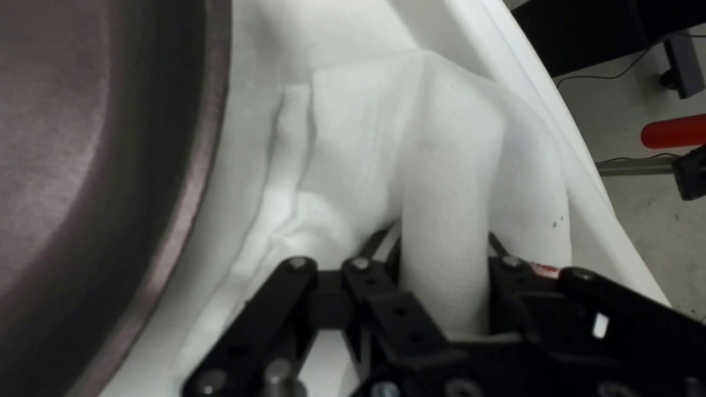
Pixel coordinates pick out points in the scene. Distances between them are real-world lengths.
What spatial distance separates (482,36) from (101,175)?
0.164 metres

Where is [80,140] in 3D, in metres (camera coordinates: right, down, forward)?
(-0.097, -0.021, 0.144)

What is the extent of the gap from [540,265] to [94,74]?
0.168 meters

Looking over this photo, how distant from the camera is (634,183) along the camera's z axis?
1.332m

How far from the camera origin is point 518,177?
0.530ft

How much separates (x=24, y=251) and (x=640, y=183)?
1.603 metres

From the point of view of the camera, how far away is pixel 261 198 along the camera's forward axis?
0.527 ft

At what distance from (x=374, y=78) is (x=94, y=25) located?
0.336ft

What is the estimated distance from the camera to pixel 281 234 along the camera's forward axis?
0.156 meters

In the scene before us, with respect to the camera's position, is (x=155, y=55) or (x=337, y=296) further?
(x=155, y=55)

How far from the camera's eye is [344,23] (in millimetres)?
181

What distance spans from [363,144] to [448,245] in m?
0.053

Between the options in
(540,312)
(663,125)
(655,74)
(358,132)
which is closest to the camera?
(540,312)

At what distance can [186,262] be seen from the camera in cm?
15.5

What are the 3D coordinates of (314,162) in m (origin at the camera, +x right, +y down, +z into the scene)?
(-0.015, -0.014, 0.159)

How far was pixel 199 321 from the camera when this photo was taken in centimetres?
15.2

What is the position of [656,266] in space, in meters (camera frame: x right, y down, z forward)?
(1.030, 0.228, 1.375)

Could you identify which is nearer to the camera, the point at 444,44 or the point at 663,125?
the point at 444,44

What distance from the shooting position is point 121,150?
14.2 cm

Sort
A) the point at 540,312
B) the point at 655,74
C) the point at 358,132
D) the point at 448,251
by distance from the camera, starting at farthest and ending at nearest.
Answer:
1. the point at 655,74
2. the point at 358,132
3. the point at 448,251
4. the point at 540,312

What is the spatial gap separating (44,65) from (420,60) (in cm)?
13.7

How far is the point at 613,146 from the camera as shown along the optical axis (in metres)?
1.276

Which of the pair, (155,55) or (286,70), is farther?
(286,70)
